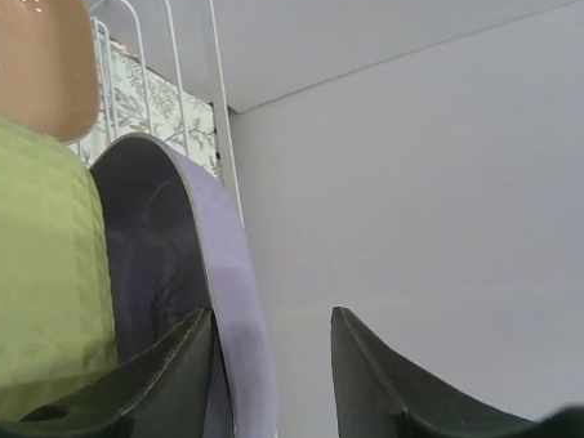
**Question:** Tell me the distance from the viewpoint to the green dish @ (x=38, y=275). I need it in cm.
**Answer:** 11.9 cm

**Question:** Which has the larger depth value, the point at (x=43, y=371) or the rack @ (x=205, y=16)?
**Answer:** The rack @ (x=205, y=16)

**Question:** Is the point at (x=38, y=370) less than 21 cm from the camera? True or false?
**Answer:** True

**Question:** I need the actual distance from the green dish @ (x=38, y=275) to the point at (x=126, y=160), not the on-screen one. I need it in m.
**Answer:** 0.074 m

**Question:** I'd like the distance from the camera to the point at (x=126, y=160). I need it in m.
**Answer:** 0.185 m

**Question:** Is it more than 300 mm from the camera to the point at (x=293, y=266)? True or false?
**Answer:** True

